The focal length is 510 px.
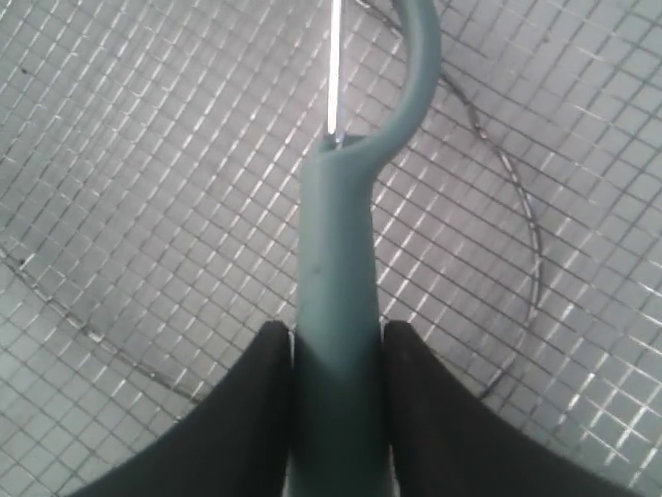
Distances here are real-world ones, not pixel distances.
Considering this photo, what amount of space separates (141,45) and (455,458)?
0.875ft

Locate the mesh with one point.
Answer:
[154, 155]

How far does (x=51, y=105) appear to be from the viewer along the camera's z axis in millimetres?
270

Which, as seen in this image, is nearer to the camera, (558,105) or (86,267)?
(558,105)

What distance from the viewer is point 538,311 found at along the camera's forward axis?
237mm

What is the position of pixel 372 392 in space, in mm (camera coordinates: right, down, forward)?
(9, 34, 104)

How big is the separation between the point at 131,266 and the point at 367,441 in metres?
0.204

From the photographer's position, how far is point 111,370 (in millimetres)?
269

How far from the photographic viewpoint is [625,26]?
8.73 inches

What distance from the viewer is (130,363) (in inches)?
10.61

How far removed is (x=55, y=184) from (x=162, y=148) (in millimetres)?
59

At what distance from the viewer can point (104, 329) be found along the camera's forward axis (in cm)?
27.1

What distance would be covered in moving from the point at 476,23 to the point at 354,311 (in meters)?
0.176

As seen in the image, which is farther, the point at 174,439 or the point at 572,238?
the point at 572,238

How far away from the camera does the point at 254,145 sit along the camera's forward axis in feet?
0.881

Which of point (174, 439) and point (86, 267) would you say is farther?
point (86, 267)

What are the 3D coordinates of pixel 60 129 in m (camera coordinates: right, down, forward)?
(-0.141, -0.051, 0.271)

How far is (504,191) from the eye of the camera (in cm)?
24.0
